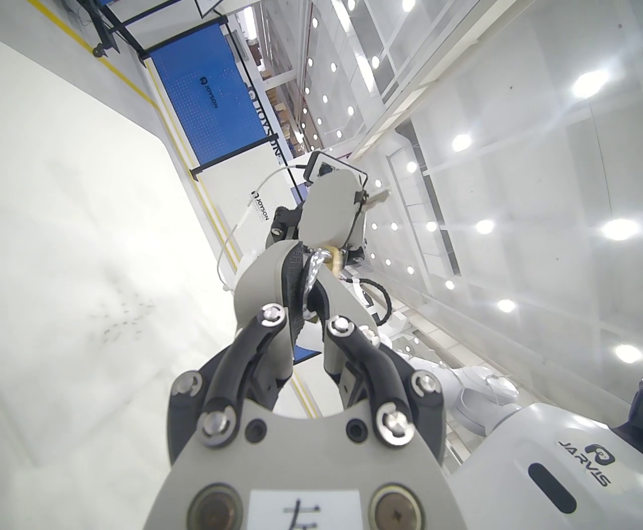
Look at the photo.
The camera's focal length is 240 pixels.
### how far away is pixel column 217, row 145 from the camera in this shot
3.00 metres.

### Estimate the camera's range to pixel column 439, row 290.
5.59 metres.

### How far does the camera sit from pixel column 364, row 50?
4.35 metres.

